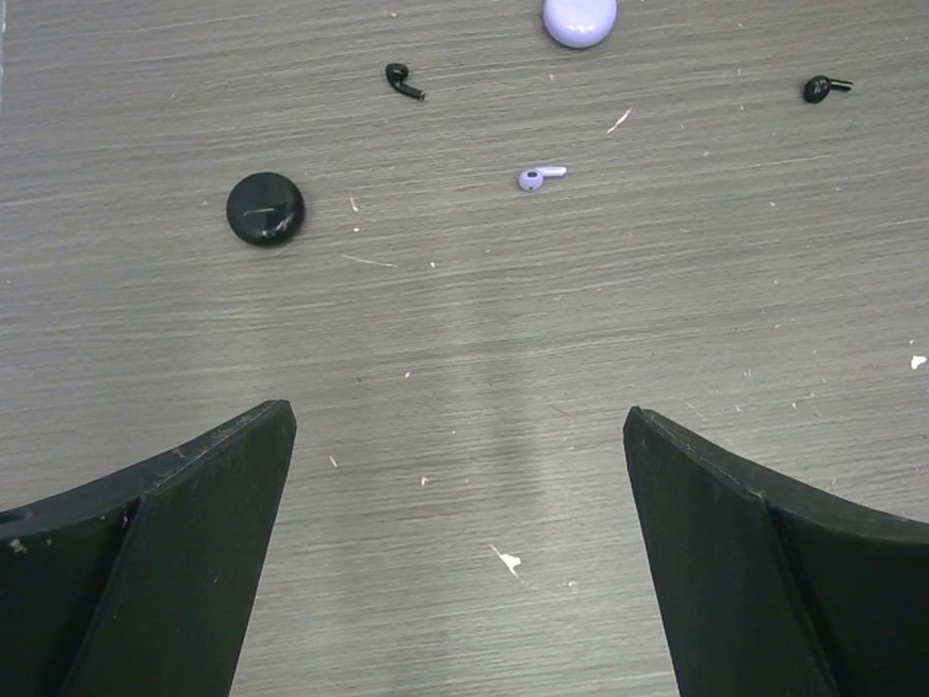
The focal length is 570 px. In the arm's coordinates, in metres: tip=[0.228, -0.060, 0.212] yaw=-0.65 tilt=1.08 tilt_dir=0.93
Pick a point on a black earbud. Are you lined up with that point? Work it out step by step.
Black earbud: pixel (398, 79)
Where the gripper would land, going straight down: (467, 444)
Error right in the image ~ -0.048 m
Error up in the image ~ 0.243 m
Image right, in the arm's axes = (cos(yaw), sin(yaw)) = (cos(-0.65), sin(-0.65)) = (0.796, -0.605)
Image up, in the arm's axes = (-sin(yaw), cos(yaw)) = (0.605, 0.796)
Move = error right * image right + error up * image up = -0.048 * (0.796, -0.605) + 0.243 * (0.605, 0.796) = (0.109, 0.222) m
New position = tip + move = (0.228, -0.060) + (0.109, 0.222) = (0.337, 0.162) m
Distance to move = sqrt(0.109**2 + 0.222**2) = 0.247 m
Lined up (within 0.02 m)? 0.247 >= 0.02, so no
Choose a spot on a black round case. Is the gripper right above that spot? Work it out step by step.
Black round case: pixel (264, 208)
Where the gripper would land, going straight down: (467, 444)
Error right in the image ~ -0.127 m
Error up in the image ~ 0.144 m
Image right, in the arm's axes = (cos(yaw), sin(yaw)) = (cos(-0.65), sin(-0.65)) = (0.796, -0.605)
Image up, in the arm's axes = (-sin(yaw), cos(yaw)) = (0.605, 0.796)
Move = error right * image right + error up * image up = -0.127 * (0.796, -0.605) + 0.144 * (0.605, 0.796) = (-0.014, 0.191) m
New position = tip + move = (0.228, -0.060) + (-0.014, 0.191) = (0.214, 0.131) m
Distance to move = sqrt((-0.014)**2 + 0.191**2) = 0.192 m
Lined up (within 0.02 m)? 0.192 >= 0.02, so no
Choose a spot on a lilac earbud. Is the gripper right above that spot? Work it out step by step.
Lilac earbud: pixel (542, 177)
Where the gripper would land, going straight down: (467, 444)
Error right in the image ~ 0.047 m
Error up in the image ~ 0.169 m
Image right, in the arm's axes = (cos(yaw), sin(yaw)) = (cos(-0.65), sin(-0.65)) = (0.796, -0.605)
Image up, in the arm's axes = (-sin(yaw), cos(yaw)) = (0.605, 0.796)
Move = error right * image right + error up * image up = 0.047 * (0.796, -0.605) + 0.169 * (0.605, 0.796) = (0.140, 0.106) m
New position = tip + move = (0.228, -0.060) + (0.140, 0.106) = (0.368, 0.046) m
Distance to move = sqrt(0.140**2 + 0.106**2) = 0.176 m
Lined up (within 0.02 m)? 0.176 >= 0.02, so no
